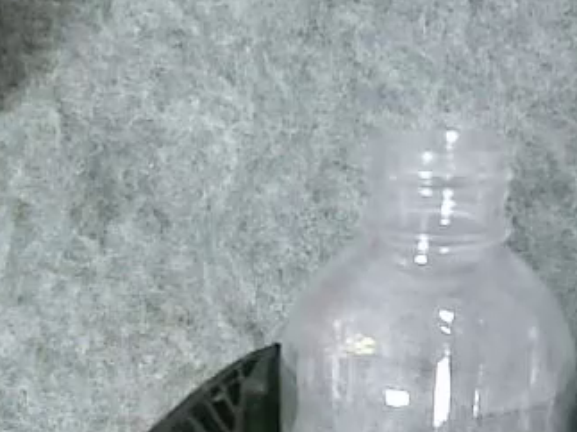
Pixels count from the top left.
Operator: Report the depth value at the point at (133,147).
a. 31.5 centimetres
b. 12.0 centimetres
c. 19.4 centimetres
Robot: c. 19.4 centimetres
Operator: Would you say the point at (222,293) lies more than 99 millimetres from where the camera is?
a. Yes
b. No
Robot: a. Yes
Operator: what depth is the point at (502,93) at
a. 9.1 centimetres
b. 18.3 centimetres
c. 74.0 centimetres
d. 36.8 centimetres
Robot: b. 18.3 centimetres
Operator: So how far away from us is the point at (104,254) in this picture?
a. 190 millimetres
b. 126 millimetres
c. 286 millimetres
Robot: a. 190 millimetres
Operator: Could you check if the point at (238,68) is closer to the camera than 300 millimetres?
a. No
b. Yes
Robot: b. Yes
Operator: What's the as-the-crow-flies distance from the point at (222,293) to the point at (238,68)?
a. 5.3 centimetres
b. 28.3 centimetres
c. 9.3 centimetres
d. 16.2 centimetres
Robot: a. 5.3 centimetres
